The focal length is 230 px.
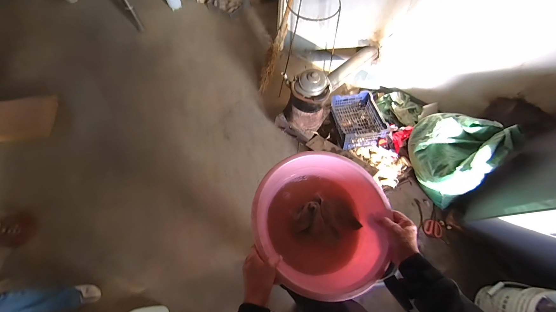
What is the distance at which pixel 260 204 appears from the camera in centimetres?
61.4

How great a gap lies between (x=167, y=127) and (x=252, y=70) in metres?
0.765

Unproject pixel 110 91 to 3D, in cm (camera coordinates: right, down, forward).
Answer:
(-125.6, -48.3, 175.5)

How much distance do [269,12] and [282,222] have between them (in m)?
2.063

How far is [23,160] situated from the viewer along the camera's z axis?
160.7cm

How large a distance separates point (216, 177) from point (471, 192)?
148.1cm

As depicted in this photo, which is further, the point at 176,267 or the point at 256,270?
the point at 176,267

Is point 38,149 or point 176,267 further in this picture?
point 38,149

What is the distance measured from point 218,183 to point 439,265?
1.385 metres

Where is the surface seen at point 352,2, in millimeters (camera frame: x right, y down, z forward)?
(429, -885, 1346)

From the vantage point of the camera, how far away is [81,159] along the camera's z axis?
1.656 m

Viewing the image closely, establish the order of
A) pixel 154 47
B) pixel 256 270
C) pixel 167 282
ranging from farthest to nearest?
pixel 154 47, pixel 167 282, pixel 256 270

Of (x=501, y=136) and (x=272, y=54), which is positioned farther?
(x=272, y=54)

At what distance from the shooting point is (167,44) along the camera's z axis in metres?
1.889

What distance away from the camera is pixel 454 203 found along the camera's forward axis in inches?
54.28

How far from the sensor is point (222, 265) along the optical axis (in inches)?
52.68

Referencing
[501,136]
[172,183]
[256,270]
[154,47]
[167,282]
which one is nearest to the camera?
[256,270]

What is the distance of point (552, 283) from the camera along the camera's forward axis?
3.779 feet

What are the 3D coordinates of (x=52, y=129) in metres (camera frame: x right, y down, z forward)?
(-1.636, -0.195, 1.693)

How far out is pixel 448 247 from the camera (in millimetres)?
1363

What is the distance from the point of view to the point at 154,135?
1660 millimetres

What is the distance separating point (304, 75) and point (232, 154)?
690 millimetres

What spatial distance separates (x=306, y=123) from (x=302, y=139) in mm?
114
